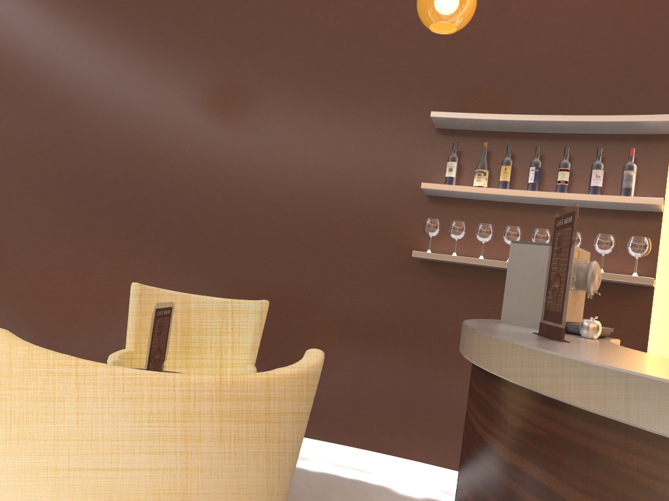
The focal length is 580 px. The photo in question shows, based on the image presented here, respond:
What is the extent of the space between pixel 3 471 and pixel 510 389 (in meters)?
1.17

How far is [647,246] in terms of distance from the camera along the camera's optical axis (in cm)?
311

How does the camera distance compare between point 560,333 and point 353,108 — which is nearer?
point 560,333

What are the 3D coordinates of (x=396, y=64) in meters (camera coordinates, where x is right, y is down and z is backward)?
(0.41, -1.25, -3.89)

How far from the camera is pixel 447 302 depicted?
12.1 ft

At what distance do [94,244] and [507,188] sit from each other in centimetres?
277

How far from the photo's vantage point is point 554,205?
350cm

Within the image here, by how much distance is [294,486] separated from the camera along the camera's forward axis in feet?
10.6

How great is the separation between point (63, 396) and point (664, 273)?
393cm

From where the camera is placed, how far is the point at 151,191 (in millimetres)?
4019

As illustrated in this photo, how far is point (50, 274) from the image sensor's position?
3.98 metres

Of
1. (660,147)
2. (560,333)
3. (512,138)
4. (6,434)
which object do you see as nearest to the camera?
(6,434)

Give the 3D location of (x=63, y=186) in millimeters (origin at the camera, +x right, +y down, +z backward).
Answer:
(-1875, -444, -4001)

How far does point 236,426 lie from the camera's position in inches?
44.0

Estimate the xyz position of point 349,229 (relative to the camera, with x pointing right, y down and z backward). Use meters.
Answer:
(0.10, -0.14, -3.88)

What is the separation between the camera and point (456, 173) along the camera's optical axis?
359cm

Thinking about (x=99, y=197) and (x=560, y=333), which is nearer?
(x=560, y=333)

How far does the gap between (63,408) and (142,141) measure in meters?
3.30

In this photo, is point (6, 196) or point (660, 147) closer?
point (660, 147)

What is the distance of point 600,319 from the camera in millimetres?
3333

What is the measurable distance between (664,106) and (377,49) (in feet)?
5.88

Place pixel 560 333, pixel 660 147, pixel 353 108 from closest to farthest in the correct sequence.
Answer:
1. pixel 560 333
2. pixel 660 147
3. pixel 353 108

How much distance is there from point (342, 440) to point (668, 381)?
2994 millimetres
